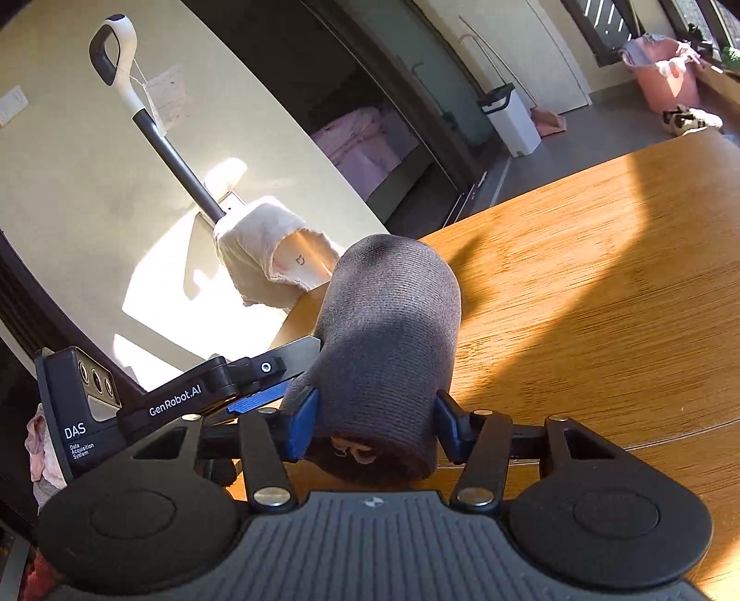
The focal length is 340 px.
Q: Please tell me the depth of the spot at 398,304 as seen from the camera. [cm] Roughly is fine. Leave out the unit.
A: 15
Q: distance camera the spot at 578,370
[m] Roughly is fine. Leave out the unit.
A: 0.16
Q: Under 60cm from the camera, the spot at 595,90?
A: no
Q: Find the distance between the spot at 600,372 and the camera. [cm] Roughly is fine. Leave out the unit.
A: 15
